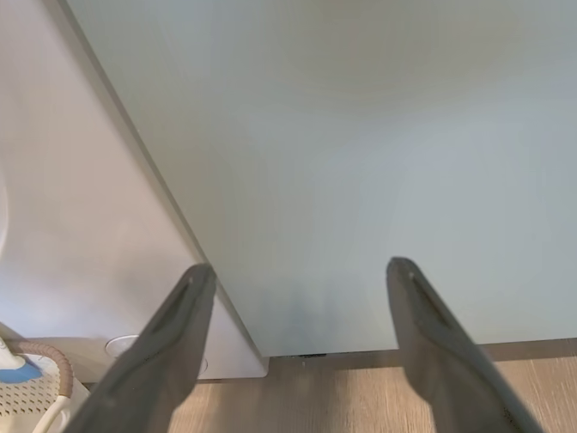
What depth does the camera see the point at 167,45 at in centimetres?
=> 21.0
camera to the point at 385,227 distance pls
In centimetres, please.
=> 29.1
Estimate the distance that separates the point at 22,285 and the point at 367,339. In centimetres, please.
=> 31.8
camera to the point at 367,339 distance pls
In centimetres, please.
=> 40.2
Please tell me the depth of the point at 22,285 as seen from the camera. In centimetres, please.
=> 37.4
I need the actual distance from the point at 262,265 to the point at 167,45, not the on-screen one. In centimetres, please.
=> 17.6
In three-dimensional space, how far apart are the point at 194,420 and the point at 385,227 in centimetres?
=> 36.2
